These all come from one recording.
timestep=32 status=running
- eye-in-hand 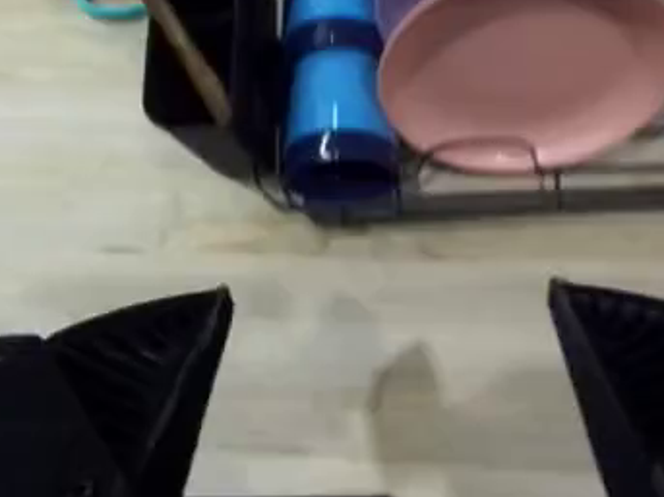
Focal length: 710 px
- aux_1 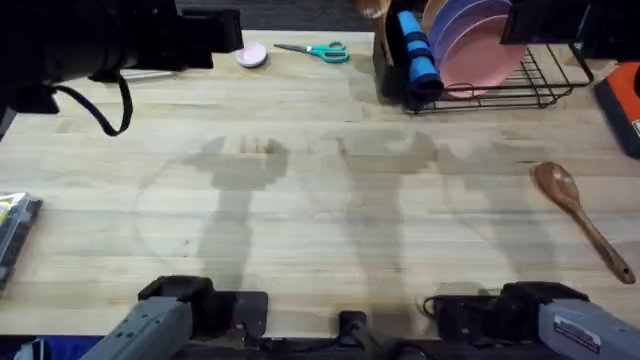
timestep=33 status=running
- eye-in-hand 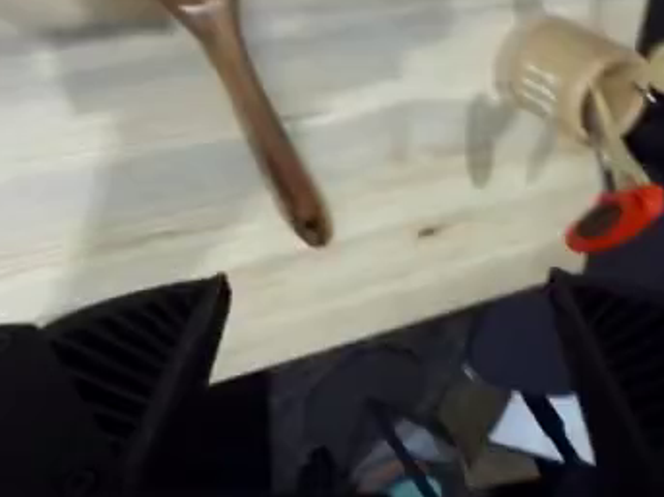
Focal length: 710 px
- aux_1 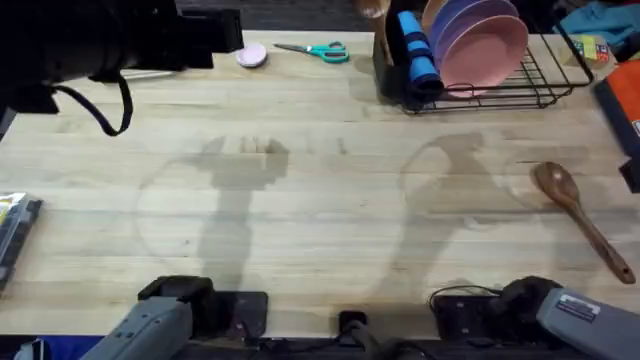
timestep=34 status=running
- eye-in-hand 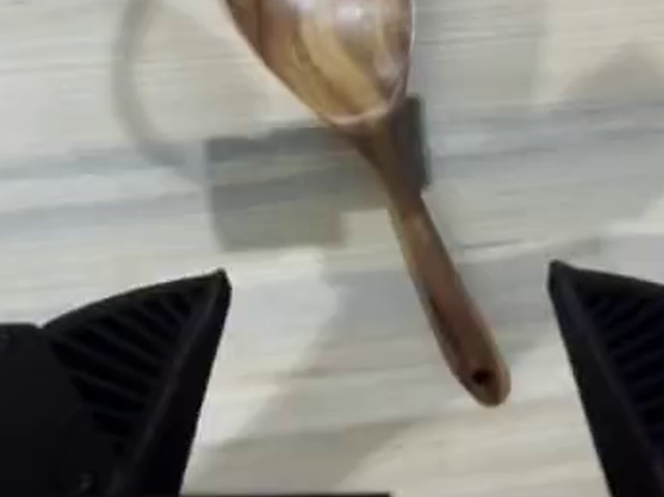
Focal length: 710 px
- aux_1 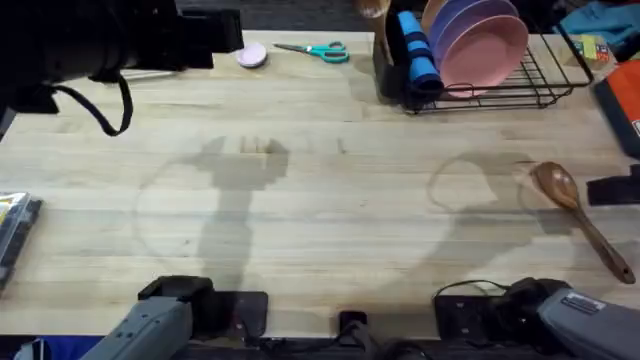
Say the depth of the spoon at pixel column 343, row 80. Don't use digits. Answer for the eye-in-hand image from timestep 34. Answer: twenty-seven centimetres
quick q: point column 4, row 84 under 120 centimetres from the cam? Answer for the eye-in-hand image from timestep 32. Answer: yes
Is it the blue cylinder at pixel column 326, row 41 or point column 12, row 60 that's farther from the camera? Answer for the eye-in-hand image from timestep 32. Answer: point column 12, row 60
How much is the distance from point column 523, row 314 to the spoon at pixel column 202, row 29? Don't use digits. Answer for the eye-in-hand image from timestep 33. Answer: one hundred thirty-four centimetres
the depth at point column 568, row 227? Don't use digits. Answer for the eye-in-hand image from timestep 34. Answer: thirty-two centimetres
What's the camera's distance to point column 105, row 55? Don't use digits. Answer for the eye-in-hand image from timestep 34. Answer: twenty-eight centimetres
